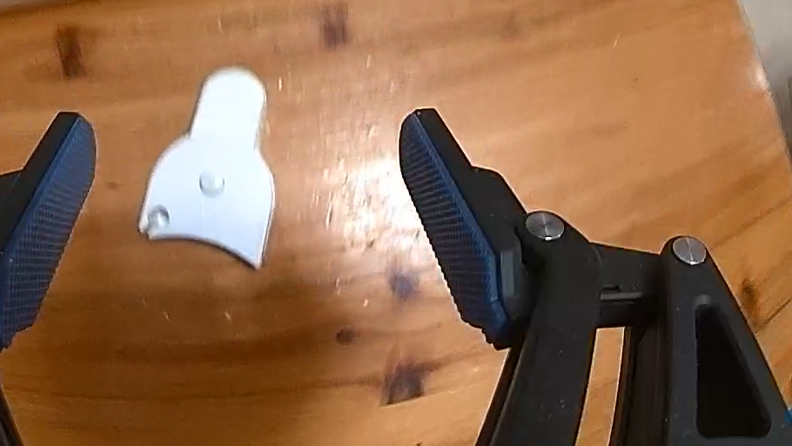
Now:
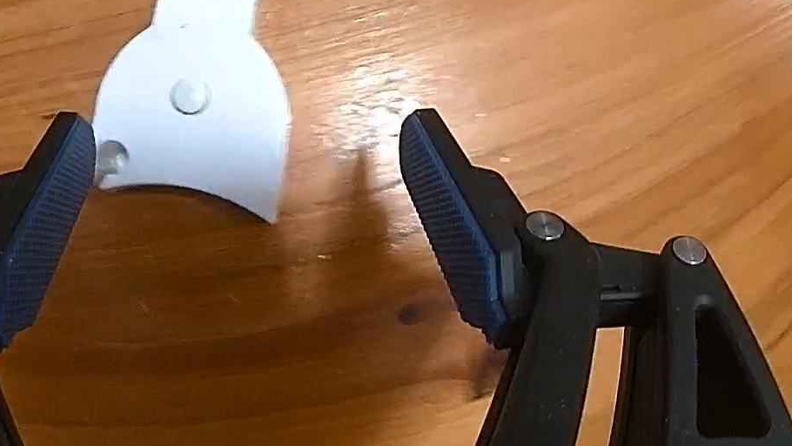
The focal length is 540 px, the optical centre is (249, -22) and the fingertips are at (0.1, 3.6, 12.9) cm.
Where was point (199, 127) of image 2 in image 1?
[216, 203]
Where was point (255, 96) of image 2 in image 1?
[253, 186]
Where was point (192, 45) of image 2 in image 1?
[215, 149]
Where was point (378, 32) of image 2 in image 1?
[341, 147]
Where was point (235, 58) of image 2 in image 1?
[242, 160]
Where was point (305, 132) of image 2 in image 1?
[285, 210]
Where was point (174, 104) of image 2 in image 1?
[201, 187]
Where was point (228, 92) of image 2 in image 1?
[236, 182]
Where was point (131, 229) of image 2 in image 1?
[162, 263]
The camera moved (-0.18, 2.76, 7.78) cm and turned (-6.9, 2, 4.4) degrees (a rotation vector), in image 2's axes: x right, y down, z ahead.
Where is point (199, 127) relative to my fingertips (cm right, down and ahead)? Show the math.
Same point in image 1: (216, 203)
Lens distortion: small
Without the rotation = (216, 203) rotated by (6.9, -2, -4.4) degrees = (213, 133)
Parallax in x = 213 - 199 = 14 px
Pixels from centre = 213 - 249 = -36 px
Depth = (focal length * move right - pixels from centre * move ahead) / parallax = (540 * (-0.18) - (-36) * 7.78) / 14 = (-97.2 - (-280.08)) / 14 = 182.88 / 14 = 13.1 cm
Right of the camera = (x - centre x) * depth / focal length = (199 - 249) * 13.1 / 540 = -1.2 cm
Down from the camera = (y - centre y) * depth / focal length = (127 - (-22)) * 13.1 / 540 = 3.6 cm
From the fingertips = (right, down, depth) - fingertips = (-1.2, 3.6, 13.1) - (0.1, 3.6, 12.9) = (-1.3, 0.0, 0.2) cm
Between the fingers? yes
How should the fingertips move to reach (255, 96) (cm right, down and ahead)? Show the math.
Same point in image 1: (253, 186)
Lens distortion: too large to triangulate
Depth ≈ 13.7 cm
Right of the camera = (x - centre x) * depth / focal length = (255 - 249) * 13.7 / 540 = 0.2 cm
Down from the camera = (y - centre y) * depth / focal length = (96 - (-22)) * 13.7 / 540 = 3.0 cm
From the fingertips = (right, down, depth) - fingertips = (0.2, 3.0, 13.7) - (0.1, 3.6, 12.9) = (0.1, -0.6, 0.8) cm
Between the fingers? maybe
